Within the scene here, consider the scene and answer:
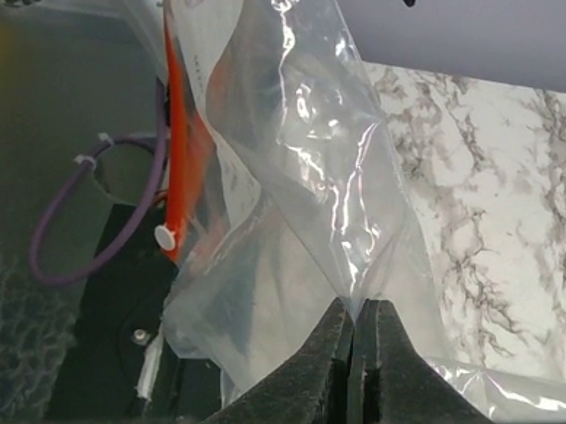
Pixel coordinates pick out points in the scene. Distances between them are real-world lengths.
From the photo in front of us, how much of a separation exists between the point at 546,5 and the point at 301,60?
0.715 metres

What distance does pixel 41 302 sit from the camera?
0.506m

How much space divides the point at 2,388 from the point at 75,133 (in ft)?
0.886

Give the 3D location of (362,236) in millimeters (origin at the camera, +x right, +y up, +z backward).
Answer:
(19, -6, -148)

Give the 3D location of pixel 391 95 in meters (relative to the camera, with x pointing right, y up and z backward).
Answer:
(0.130, 0.139, -0.746)

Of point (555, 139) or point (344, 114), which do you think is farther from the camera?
point (555, 139)

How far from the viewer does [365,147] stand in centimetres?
15.7

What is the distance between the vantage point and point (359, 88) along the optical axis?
6.30 inches

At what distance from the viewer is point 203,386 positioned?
0.466m

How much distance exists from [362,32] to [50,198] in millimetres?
436

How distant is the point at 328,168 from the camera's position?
0.157m

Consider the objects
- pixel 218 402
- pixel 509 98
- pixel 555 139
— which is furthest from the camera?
pixel 509 98

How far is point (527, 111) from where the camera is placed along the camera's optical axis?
0.755 metres

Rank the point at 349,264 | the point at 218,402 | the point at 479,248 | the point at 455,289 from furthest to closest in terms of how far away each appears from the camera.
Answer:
the point at 479,248, the point at 455,289, the point at 218,402, the point at 349,264

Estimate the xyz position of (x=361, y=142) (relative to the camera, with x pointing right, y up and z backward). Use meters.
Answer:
(0.020, 0.017, -0.157)

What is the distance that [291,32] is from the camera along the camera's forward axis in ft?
0.539

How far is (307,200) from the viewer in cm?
15.5

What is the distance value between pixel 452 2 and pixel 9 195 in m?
0.539

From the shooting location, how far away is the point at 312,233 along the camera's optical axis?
153 millimetres

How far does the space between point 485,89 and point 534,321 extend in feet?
1.172

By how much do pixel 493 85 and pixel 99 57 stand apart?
469mm

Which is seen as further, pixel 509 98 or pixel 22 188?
pixel 509 98

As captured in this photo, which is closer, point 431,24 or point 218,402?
point 218,402
